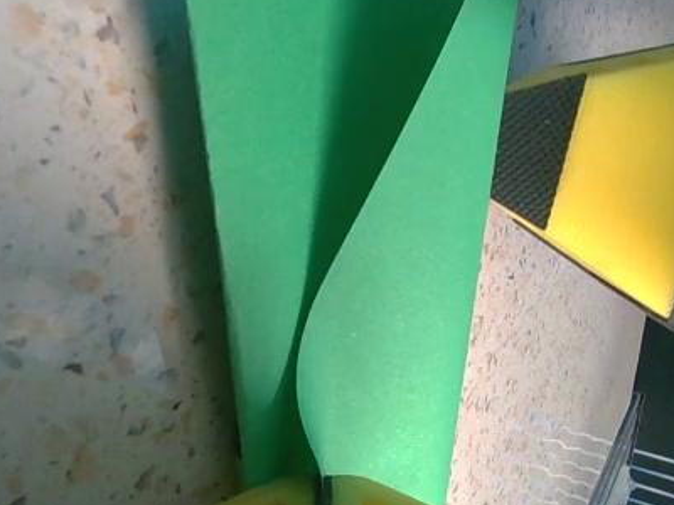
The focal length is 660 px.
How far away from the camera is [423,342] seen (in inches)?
3.94

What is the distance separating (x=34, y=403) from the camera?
0.198 feet

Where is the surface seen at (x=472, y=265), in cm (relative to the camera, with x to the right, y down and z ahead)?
(2.1, 0.2, 10.3)

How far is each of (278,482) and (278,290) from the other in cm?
2.6

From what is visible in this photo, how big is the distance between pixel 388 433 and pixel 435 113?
48 millimetres

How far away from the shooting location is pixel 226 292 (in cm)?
7.6

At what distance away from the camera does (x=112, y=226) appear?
65 millimetres

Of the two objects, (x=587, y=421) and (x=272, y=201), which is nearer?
(x=272, y=201)

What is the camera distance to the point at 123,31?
0.205ft

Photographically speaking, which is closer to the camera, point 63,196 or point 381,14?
point 63,196

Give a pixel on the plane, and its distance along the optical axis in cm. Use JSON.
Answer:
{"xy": [341, 191], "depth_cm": 8.3}

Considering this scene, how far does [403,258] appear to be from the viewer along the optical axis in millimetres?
93

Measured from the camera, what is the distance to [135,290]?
6.9cm

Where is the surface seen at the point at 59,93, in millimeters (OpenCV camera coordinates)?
(-25, -14, 58)

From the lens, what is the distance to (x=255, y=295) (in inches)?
3.06

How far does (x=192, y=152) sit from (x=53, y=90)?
0.019m

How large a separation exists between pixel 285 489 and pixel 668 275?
9.7 centimetres

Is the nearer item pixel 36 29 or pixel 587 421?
pixel 36 29
